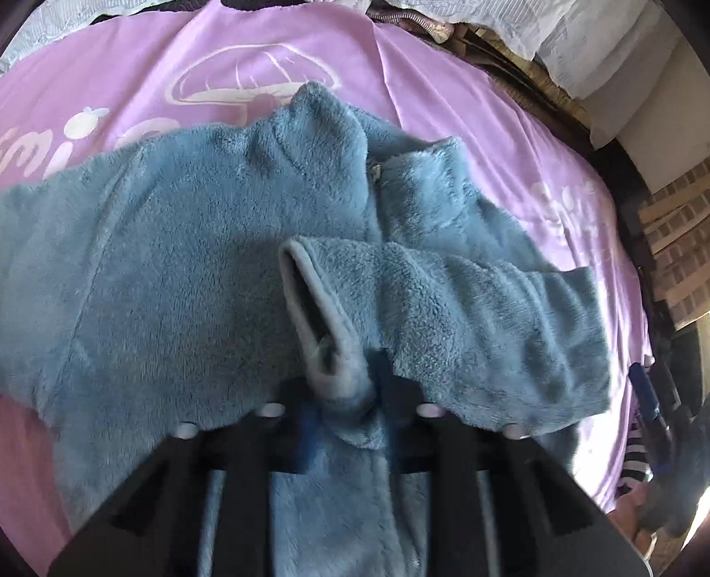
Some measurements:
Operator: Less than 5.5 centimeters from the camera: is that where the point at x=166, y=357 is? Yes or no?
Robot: No.
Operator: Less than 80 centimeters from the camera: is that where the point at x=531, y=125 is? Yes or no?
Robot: Yes.
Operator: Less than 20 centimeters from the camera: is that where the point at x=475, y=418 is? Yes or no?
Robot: Yes.
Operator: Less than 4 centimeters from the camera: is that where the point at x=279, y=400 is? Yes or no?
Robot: No.
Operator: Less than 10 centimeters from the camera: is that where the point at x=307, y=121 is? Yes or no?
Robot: No.
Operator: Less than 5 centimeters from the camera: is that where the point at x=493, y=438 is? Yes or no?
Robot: No.
